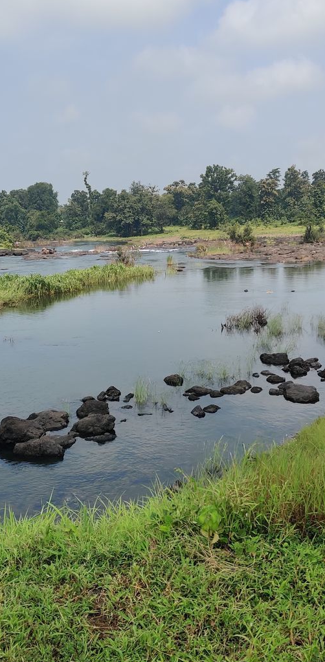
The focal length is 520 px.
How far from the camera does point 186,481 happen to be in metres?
9.62

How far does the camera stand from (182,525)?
6062 millimetres

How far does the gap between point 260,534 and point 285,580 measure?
78 centimetres

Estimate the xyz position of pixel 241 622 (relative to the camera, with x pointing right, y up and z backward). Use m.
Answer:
(0.70, -2.59, -4.57)

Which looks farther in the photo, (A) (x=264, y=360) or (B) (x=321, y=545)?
(A) (x=264, y=360)

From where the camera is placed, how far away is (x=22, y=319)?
28.1 m

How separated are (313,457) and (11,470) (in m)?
6.76

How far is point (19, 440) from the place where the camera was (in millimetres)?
12027

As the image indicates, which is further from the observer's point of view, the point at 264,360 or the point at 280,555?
the point at 264,360

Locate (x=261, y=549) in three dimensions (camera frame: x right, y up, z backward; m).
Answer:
(1.04, -2.32, -5.49)

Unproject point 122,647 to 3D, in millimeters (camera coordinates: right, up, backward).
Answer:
(-344, -2697, -4361)

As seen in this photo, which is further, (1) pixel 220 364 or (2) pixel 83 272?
(2) pixel 83 272

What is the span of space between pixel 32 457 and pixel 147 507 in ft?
17.9

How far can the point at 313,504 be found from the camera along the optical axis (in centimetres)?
590

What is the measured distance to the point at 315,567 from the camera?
516 centimetres

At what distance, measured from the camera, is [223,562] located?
536 cm

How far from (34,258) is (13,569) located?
200ft

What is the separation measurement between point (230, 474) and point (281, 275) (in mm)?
36701

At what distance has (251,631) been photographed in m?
4.48

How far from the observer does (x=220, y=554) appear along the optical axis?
18.1 ft

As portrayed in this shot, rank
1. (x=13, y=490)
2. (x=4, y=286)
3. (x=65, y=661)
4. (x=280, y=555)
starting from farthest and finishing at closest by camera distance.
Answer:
(x=4, y=286) > (x=13, y=490) > (x=280, y=555) > (x=65, y=661)

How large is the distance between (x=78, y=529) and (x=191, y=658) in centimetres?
238

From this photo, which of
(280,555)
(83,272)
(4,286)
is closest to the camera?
(280,555)
